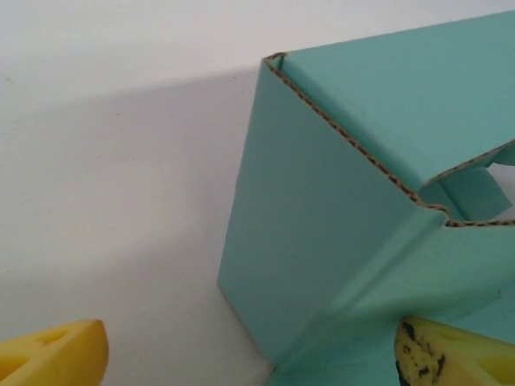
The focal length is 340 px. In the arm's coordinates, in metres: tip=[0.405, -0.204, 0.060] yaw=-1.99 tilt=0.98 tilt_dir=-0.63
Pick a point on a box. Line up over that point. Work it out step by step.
Box: at (319, 201)
Where the gripper would land: (217, 352)
Offset right in the picture ≈ 0.000 m
Offset up in the picture ≈ 0.020 m
Picture right, in the arm's axes = (cos(yaw), sin(yaw)) = (cos(-1.99), sin(-1.99)) = (-0.407, -0.913)
Picture up, in the arm's axes = (-sin(yaw), cos(yaw)) = (0.913, -0.407)
Move = offset right × picture right + offset up × picture up = 0.000 × (-0.407, -0.913) + 0.020 × (0.913, -0.407) = (0.018, -0.008) m
Target = tip + move = (0.405, -0.204) + (0.018, -0.008) = (0.423, -0.212) m
Distance to move = √(0.018² + (-0.008)²) = 0.01970 m
Already lined up (within 0.02 m)? 0.01970 < 0.02, so yes
